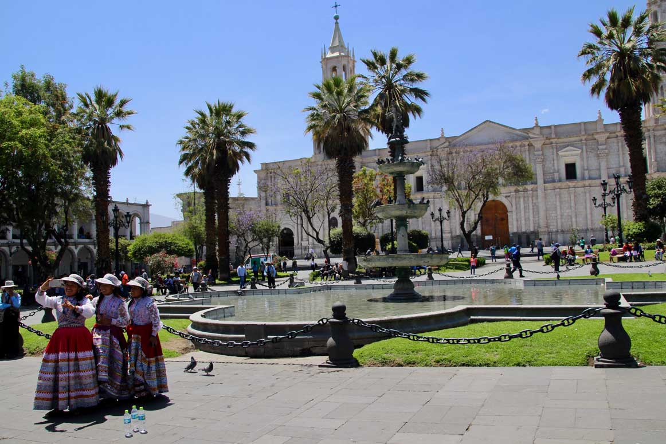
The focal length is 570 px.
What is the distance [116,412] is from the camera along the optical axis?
574 centimetres

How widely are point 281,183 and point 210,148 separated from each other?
18684mm

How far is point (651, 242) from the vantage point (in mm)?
29562

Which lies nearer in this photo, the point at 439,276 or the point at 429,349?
the point at 429,349

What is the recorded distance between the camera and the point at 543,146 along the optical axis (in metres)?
52.6

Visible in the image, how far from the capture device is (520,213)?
5266cm

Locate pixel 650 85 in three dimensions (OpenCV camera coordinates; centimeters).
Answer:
(1516, -652, 2702)

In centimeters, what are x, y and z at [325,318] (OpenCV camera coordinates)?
(-11, 138, 810)

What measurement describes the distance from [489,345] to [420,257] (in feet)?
17.9

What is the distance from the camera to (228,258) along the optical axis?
32531 millimetres

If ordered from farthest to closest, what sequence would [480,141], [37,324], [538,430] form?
1. [480,141]
2. [37,324]
3. [538,430]

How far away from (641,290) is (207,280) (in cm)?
1996

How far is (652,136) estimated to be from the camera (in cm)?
4912

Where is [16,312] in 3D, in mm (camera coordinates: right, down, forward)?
(-5775, 1655, 10328)

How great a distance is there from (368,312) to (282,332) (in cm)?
310

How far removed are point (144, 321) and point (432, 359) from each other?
363 centimetres

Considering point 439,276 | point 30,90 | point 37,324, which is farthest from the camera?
point 30,90

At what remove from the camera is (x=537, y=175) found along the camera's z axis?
52.2 meters

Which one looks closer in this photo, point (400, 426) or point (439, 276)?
point (400, 426)

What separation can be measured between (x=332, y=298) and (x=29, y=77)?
25389 millimetres

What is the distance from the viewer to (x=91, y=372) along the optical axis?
568 cm

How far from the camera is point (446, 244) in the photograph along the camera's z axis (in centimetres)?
5400

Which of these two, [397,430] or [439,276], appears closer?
[397,430]
